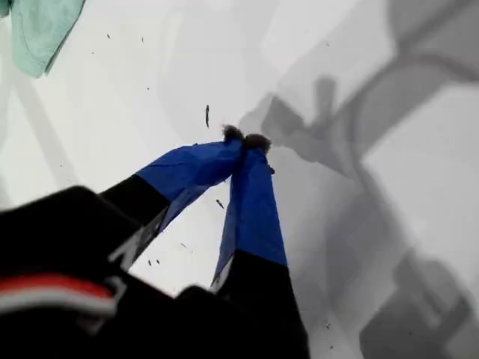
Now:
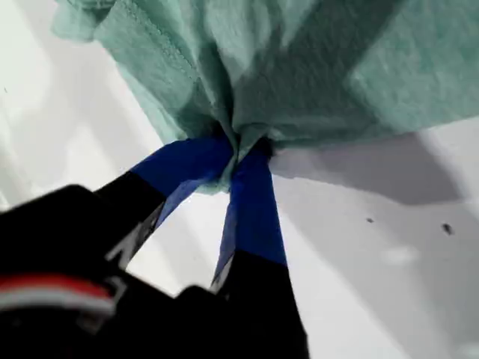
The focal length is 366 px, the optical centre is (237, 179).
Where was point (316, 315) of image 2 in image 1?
[108, 152]
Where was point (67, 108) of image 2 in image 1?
out of view
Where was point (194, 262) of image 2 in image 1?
[57, 165]
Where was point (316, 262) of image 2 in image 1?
[96, 104]
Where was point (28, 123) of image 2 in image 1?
out of view
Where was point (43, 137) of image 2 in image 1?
out of view
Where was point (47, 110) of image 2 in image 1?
out of view
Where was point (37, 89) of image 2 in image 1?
out of view
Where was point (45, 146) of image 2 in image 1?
out of view
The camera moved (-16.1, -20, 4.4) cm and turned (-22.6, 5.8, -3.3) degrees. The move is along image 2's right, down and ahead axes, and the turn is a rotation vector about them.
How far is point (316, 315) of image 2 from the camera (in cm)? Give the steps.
Match in image 1: (108, 152)
Lens distortion: small
Corrected for the turn = (108, 152) rotated by (22.6, -5.8, 3.3) degrees = (51, -22)
Parallax in y = -22 - 315 = -337 px
Pixels from centre = -22 - 179 = -201 px
Depth = (focal length × move down - pixels from centre × move ahead) / parallax = (366 × (-20) - (-201) × 4.4) / (-337) = (-7320 - (-884.4)) / (-337) = -6435.6 / (-337) = 19.1 cm
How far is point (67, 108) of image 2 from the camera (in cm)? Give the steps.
Match in image 1: out of view, so can't triangulate
Depth ≈ 24.1 cm
